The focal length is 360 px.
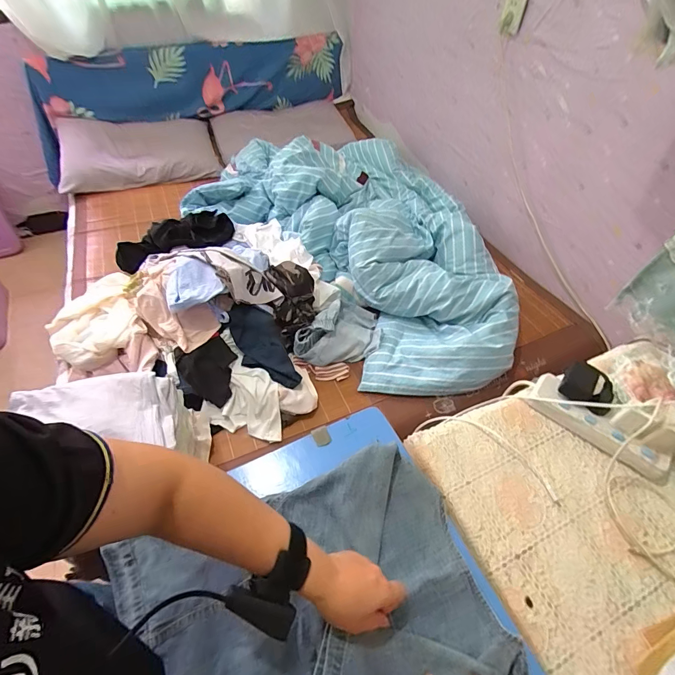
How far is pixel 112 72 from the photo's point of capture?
5.245 feet

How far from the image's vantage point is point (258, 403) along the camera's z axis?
0.958 meters

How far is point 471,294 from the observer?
3.412ft

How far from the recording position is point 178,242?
1.293 metres

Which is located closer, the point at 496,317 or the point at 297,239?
the point at 496,317

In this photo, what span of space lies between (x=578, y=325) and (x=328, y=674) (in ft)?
3.906

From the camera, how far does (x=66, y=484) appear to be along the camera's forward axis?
0.222 metres

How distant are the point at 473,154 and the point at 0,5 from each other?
1.994 meters

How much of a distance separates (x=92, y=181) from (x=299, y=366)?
146.0 centimetres

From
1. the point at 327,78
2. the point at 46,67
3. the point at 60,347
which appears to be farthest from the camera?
the point at 327,78

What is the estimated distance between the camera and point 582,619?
46.0 cm

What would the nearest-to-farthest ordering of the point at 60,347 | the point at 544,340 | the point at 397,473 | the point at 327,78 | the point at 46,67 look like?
the point at 397,473, the point at 60,347, the point at 544,340, the point at 46,67, the point at 327,78

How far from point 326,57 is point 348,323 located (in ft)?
5.378

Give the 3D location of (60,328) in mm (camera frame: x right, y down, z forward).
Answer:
(-784, -24, 1028)

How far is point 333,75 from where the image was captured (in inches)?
79.88

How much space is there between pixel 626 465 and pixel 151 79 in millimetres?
2226

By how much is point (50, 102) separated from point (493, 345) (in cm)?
213.2

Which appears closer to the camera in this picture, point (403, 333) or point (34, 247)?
point (403, 333)

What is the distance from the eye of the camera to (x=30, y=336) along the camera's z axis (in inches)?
66.57

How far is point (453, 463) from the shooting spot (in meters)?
0.580

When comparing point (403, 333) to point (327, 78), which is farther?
point (327, 78)

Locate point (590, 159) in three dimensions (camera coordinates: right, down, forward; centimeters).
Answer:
(70.6, -49.6, 101.6)

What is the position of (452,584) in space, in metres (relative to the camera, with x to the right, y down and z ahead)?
(0.144, 0.309, 0.456)
